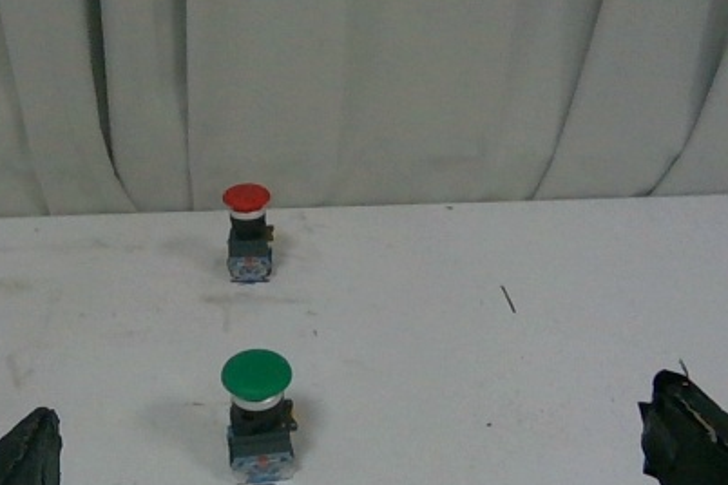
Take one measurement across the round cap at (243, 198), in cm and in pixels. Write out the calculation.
Physical size ≈ 3.6 cm
Edge pixels: (223, 198), (268, 198)
Size in the image = 268 - 223 = 45 px
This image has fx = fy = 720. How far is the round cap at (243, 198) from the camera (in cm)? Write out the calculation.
Distance = focal length · physical size / size in the image = 720 · 3.6 / 45 = 57.6 cm
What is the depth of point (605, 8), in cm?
57.8
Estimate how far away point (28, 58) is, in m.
0.603
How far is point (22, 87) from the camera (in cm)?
61.9
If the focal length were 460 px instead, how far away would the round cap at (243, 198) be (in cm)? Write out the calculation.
Distance = focal length · physical size / size in the image = 460 · 3.6 / 45 = 36.8 cm
